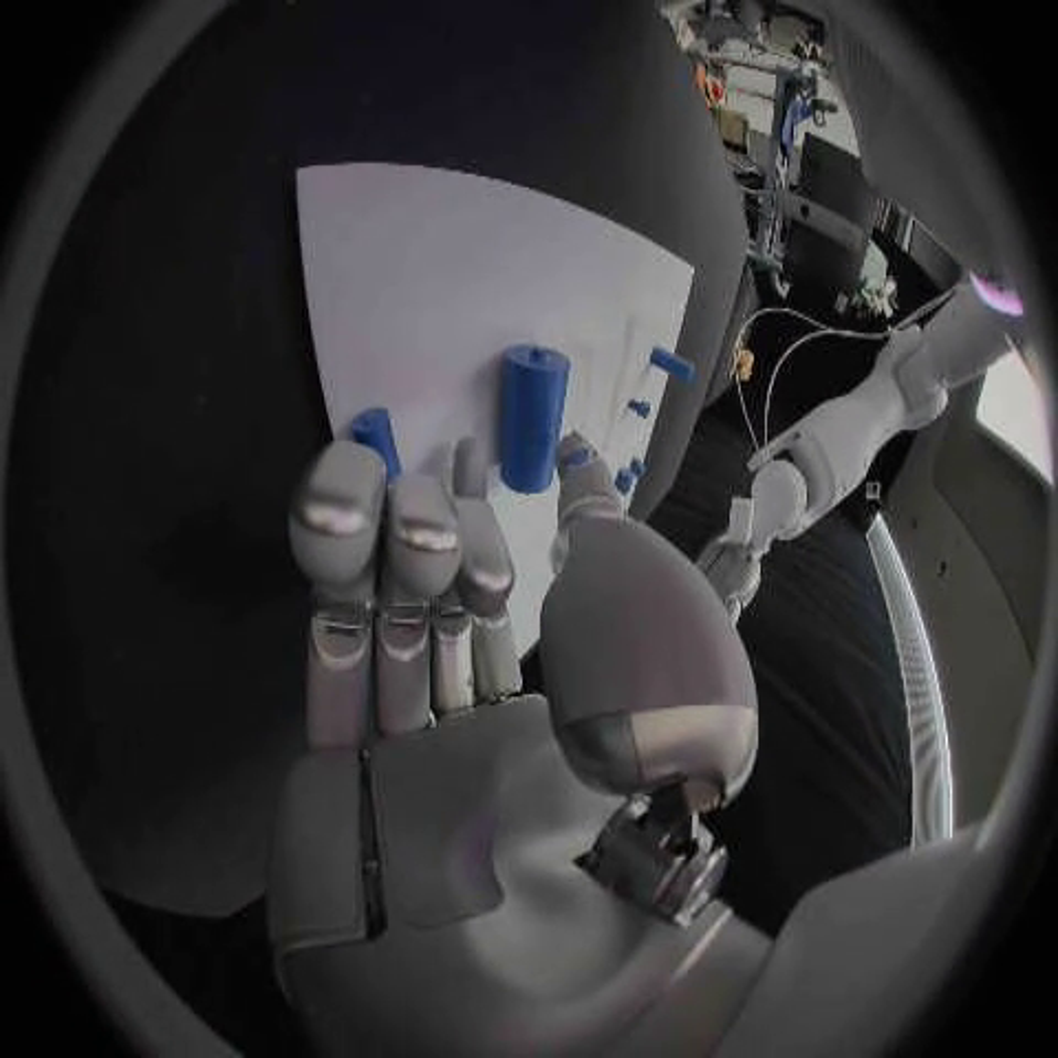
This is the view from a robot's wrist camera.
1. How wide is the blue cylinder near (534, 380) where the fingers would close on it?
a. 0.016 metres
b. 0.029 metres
b. 0.029 metres
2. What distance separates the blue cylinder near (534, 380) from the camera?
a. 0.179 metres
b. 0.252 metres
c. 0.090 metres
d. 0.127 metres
d. 0.127 metres
